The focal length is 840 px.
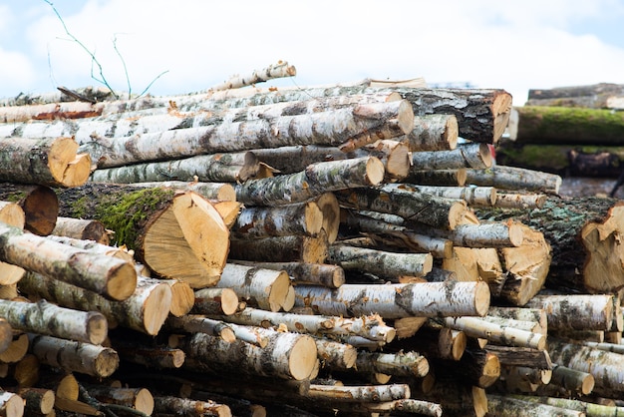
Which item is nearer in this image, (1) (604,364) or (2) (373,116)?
(2) (373,116)

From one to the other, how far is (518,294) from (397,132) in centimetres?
240

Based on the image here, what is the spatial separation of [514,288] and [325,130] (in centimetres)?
249

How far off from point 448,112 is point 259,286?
7.07 ft

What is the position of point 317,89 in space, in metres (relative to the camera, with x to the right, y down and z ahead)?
(0.05, -1.05, 7.45)

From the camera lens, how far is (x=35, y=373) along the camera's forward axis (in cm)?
455

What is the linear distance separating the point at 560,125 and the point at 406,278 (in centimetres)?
891

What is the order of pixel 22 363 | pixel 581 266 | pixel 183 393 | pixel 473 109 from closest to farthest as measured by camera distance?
pixel 22 363 → pixel 183 393 → pixel 473 109 → pixel 581 266

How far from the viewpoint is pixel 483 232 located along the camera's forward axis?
243 inches

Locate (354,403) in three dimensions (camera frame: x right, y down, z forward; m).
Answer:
(0.28, 1.27, 5.49)

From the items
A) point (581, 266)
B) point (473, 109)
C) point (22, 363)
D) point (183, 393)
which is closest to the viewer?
point (22, 363)

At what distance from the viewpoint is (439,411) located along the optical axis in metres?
5.70

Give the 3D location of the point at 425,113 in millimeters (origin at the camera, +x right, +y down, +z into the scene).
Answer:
(884, -744, 6605)

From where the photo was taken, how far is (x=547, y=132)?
1409 cm

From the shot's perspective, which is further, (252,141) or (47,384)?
(252,141)

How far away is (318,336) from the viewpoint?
554 cm

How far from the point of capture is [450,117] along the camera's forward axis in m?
5.95

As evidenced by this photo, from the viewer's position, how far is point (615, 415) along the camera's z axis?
22.2 feet

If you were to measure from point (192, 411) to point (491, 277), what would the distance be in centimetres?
308

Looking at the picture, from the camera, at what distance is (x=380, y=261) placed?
616 cm

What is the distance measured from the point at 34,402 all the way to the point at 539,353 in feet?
12.0

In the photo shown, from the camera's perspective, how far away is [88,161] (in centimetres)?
462

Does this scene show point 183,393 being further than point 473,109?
No
